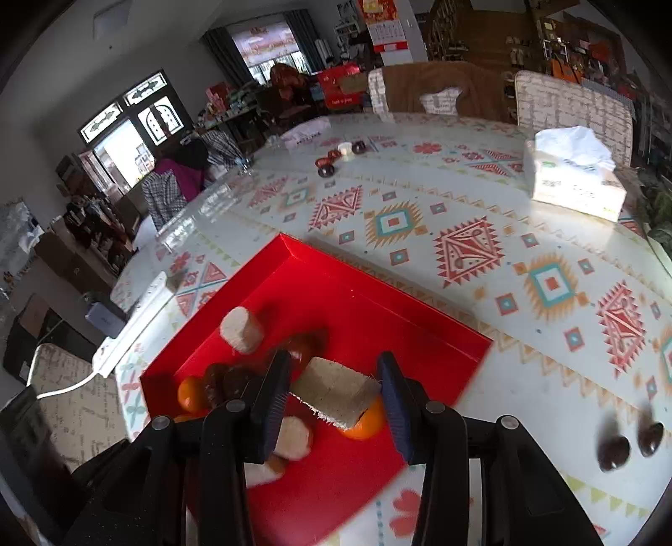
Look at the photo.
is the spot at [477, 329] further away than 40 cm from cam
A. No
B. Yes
A
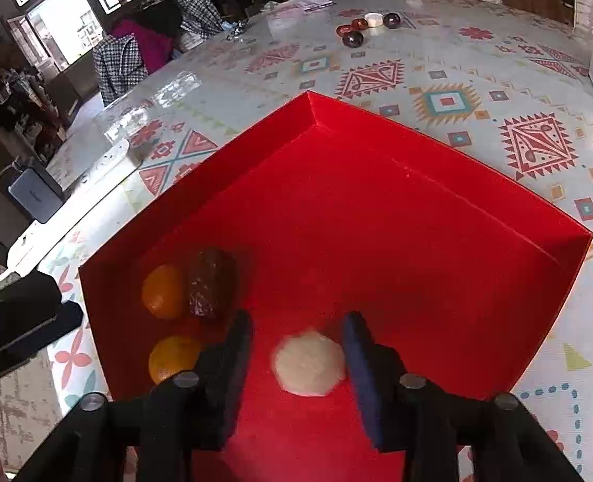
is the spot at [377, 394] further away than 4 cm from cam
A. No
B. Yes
B
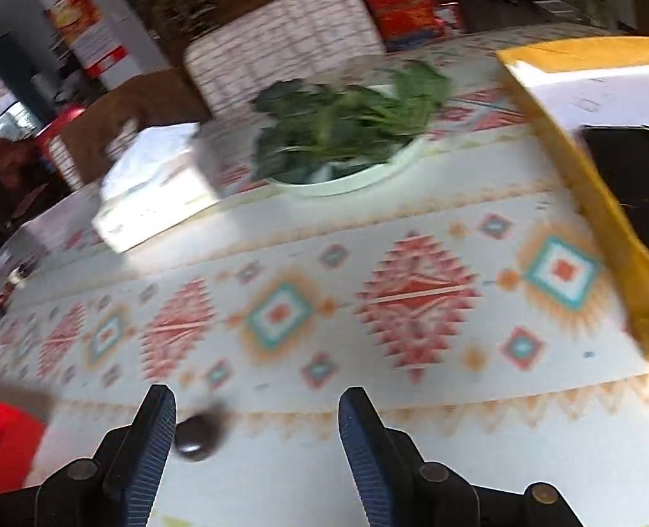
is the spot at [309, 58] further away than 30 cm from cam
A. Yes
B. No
A
